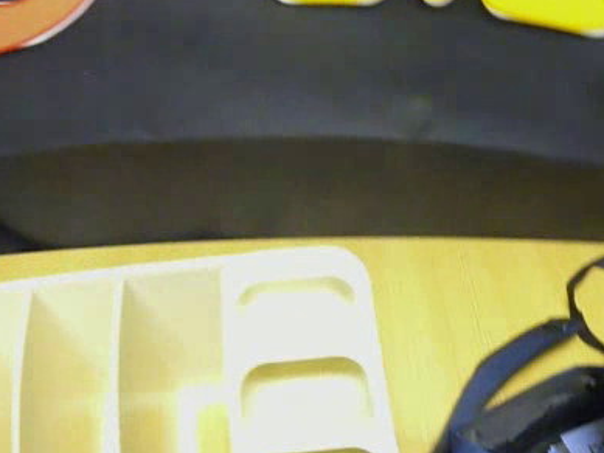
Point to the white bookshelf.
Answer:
[137,424]

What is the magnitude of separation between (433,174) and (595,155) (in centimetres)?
18.9

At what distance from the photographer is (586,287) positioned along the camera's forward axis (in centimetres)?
54.2

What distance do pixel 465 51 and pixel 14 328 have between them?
484mm

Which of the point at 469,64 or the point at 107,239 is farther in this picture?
the point at 107,239

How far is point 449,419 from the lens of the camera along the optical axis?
1.324 ft

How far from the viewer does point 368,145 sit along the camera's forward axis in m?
0.52

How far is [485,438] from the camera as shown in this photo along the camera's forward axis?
1.152 ft

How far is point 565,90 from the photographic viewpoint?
0.45m

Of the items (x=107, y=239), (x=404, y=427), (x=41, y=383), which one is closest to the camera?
(x=41, y=383)

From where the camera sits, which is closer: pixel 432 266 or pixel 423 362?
pixel 423 362

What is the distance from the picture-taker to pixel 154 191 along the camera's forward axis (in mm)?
580

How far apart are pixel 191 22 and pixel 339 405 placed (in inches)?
16.10

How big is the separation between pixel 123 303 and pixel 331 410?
18.4 cm

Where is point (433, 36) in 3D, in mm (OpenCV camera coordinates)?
(109, -210, 427)

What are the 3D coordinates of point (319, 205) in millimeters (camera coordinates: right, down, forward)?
(19, -28, 585)

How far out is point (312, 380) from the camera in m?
0.28

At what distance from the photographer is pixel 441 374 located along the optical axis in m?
0.45
